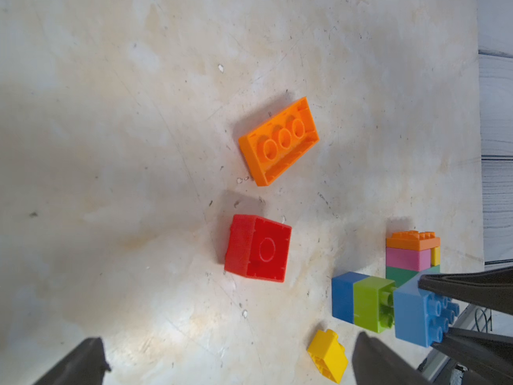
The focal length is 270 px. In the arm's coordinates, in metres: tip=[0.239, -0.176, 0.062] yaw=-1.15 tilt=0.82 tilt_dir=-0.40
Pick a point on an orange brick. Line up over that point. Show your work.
Orange brick: at (283, 137)
Where the gripper would land: (162, 306)
Offset right in the image ≈ 0.081 m
Offset up in the image ≈ 0.091 m
Image right, in the arm's axes = (cos(yaw), sin(yaw)) = (cos(-1.15), sin(-1.15)) = (0.408, -0.913)
Image up, in the arm's axes = (-sin(yaw), cos(yaw)) = (0.913, 0.408)
Move = offset right × image right + offset up × image up = 0.081 × (0.408, -0.913) + 0.091 × (0.913, 0.408) = (0.116, -0.037) m
New position = tip + move = (0.239, -0.176) + (0.116, -0.037) = (0.355, -0.213) m
Length of the move = √(0.116² + (-0.037)²) = 0.122 m
Lined up to begin with (within 0.02 m)? 0.122 ≥ 0.02, so no
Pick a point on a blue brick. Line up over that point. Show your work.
Blue brick: at (426, 312)
Where the gripper would land: (162, 306)
Offset right in the image ≈ 0.152 m
Offset up in the image ≈ -0.018 m
Image right, in the arm's axes = (cos(yaw), sin(yaw)) = (cos(-1.15), sin(-1.15)) = (0.408, -0.913)
Image up, in the arm's axes = (-sin(yaw), cos(yaw)) = (0.913, 0.408)
Move = offset right × image right + offset up × image up = 0.152 × (0.408, -0.913) + (-0.018) × (0.913, 0.408) = (0.046, -0.146) m
New position = tip + move = (0.239, -0.176) + (0.046, -0.146) = (0.285, -0.322) m
Length of the move = √(0.046² + (-0.146)²) = 0.153 m
Lined up to begin with (within 0.02 m)? 0.153 ≥ 0.02, so no
